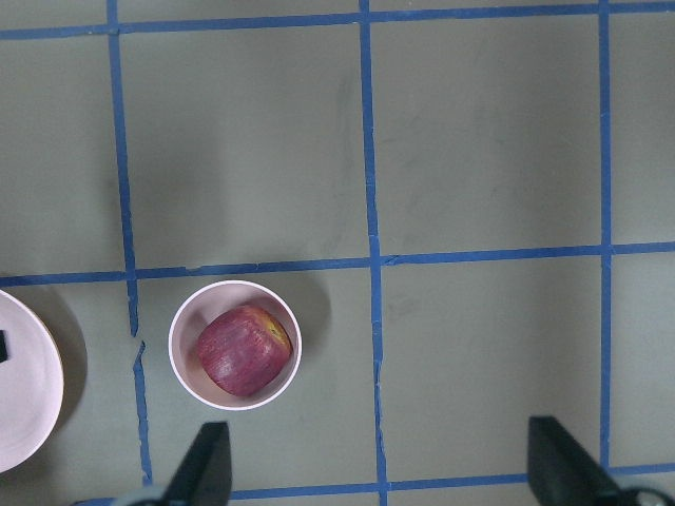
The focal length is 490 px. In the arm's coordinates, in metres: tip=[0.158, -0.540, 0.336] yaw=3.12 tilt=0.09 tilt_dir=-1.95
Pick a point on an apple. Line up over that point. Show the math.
Apple: pixel (243, 350)
Where the gripper would land: (344, 304)
Gap right in the picture ≈ -0.096 m
Gap up in the picture ≈ -0.035 m
Picture right, in the arm's axes = (cos(yaw), sin(yaw)) = (cos(3.12), sin(3.12)) = (-1.000, 0.022)
Picture up, in the arm's axes = (-sin(yaw), cos(yaw)) = (-0.022, -1.000)
Move = gap right * picture right + gap up * picture up = -0.096 * (-1.000, 0.022) + (-0.035) * (-0.022, -1.000) = (0.097, 0.033) m
Target = tip + move = (0.158, -0.540) + (0.097, 0.033) = (0.255, -0.507) m
Distance to move = sqrt(0.097^2 + 0.033^2) = 0.102 m
Already lined up (within 0.02 m)? 0.102 >= 0.02, so no
